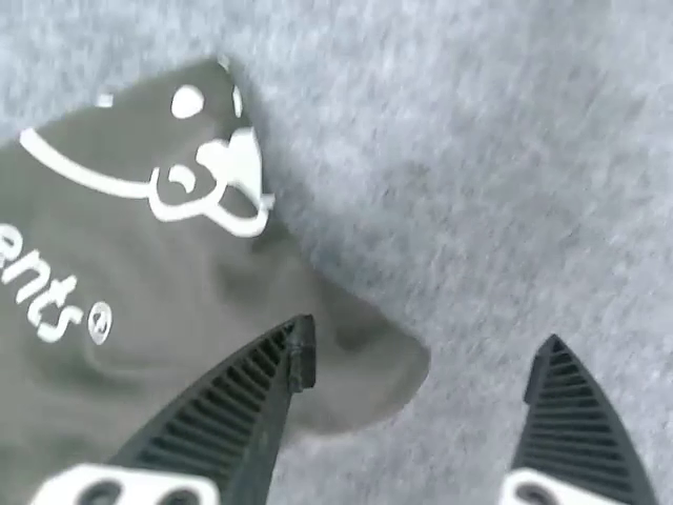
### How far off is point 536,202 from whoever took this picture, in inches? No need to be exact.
8 in

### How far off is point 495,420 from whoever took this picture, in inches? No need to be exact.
8 in

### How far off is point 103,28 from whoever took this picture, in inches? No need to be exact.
7 in

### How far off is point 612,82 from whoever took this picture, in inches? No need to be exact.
8 in

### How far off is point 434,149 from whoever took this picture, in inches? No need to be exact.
8 in

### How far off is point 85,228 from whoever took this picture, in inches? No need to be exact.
7 in

